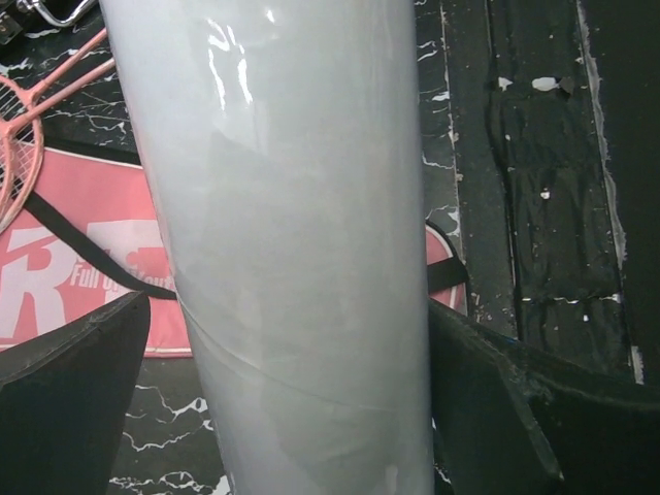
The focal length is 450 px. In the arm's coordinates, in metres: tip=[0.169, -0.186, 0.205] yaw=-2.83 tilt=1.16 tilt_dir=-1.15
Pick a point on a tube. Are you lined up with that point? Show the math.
Tube: at (299, 237)
Spot straight below the gripper: (278, 304)
Offset right in the image ≈ 0.019 m
Offset up in the image ≈ 0.006 m
Image right, in the arm's axes = (cos(yaw), sin(yaw)) = (cos(-2.83), sin(-2.83)) = (-0.952, -0.307)
Image up, in the arm's axes = (-sin(yaw), cos(yaw)) = (0.307, -0.952)
Move = offset right × image right + offset up × image up = 0.019 × (-0.952, -0.307) + 0.006 × (0.307, -0.952) = (-0.016, -0.012) m
Target = tip + move = (0.169, -0.186) + (-0.016, -0.012) = (0.153, -0.198) m
Distance to move = √((-0.016)² + (-0.012)²) = 0.02000 m
Lined up (within 0.02 m)? 0.02000 ≥ 0.02, so no
